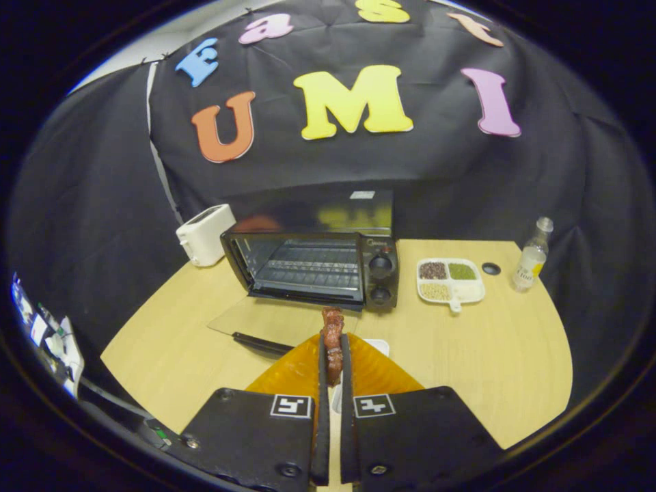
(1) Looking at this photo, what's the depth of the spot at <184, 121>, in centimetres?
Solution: 65.3
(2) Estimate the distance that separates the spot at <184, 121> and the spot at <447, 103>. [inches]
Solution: 40.9
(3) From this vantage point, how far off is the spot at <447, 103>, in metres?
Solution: 0.452
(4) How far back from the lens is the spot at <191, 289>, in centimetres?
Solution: 57.9
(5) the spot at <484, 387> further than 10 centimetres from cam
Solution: Yes
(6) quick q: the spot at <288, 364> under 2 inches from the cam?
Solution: No
